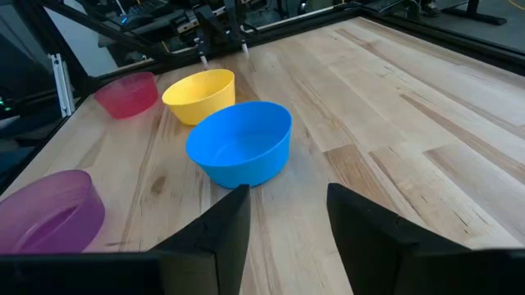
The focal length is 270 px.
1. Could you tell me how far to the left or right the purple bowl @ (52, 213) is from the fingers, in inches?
Left by 10.6 inches
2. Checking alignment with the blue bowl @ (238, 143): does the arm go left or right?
Left
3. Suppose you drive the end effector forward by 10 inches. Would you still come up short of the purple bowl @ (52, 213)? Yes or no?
No
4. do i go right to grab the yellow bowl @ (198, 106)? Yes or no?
No
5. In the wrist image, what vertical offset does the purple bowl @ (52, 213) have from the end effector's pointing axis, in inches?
Down by 5.0 inches
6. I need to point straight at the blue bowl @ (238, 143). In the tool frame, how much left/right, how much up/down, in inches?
Left by 1.9 inches; down by 2.4 inches
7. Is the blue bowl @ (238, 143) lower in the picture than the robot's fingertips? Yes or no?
No
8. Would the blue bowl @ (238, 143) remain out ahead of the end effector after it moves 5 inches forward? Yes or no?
Yes
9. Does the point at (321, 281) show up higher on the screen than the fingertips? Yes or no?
No
